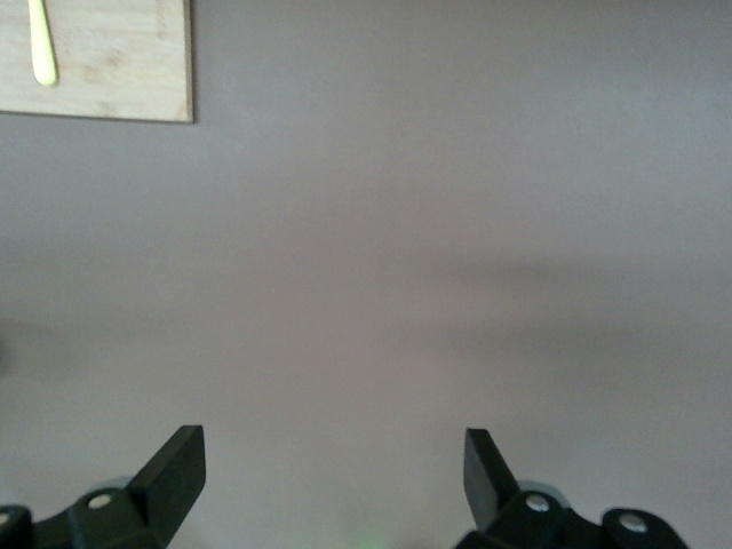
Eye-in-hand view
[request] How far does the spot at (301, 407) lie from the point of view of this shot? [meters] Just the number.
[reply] 0.62
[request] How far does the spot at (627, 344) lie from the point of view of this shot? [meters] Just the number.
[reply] 0.58
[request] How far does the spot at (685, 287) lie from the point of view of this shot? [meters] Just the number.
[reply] 0.56
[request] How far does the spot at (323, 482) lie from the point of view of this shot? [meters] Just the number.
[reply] 0.65
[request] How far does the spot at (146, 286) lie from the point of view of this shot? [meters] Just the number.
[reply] 0.58
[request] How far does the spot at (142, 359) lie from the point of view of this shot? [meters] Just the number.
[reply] 0.61
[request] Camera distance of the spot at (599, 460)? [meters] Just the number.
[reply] 0.63
